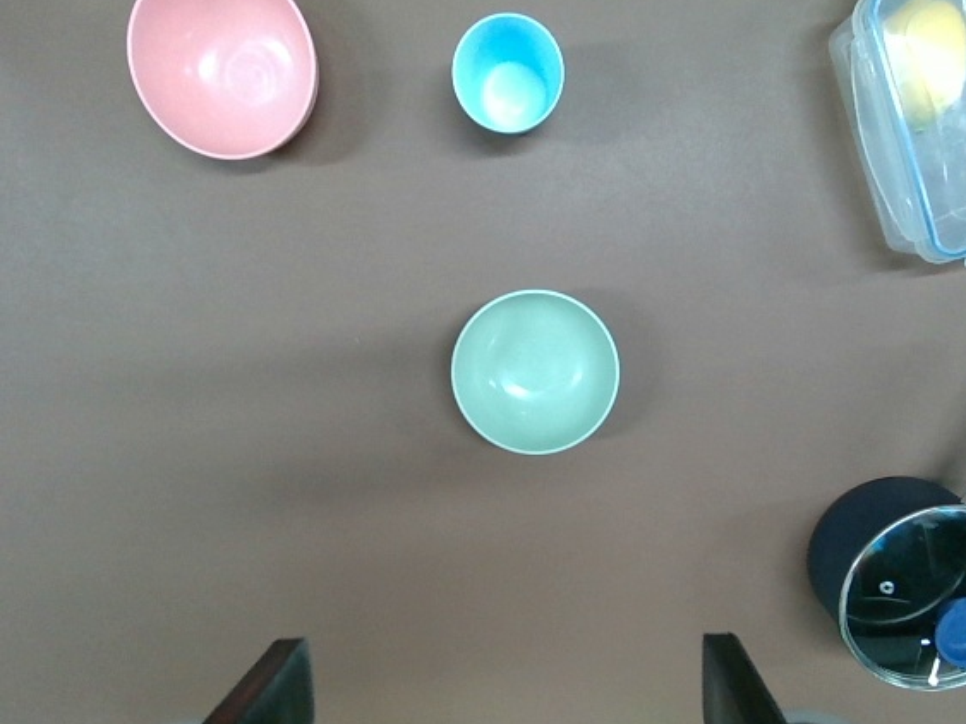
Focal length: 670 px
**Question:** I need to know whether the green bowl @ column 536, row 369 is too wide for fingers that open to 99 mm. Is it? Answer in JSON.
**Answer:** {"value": true}

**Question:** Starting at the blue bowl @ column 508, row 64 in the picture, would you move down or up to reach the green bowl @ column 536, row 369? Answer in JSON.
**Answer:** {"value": "down"}

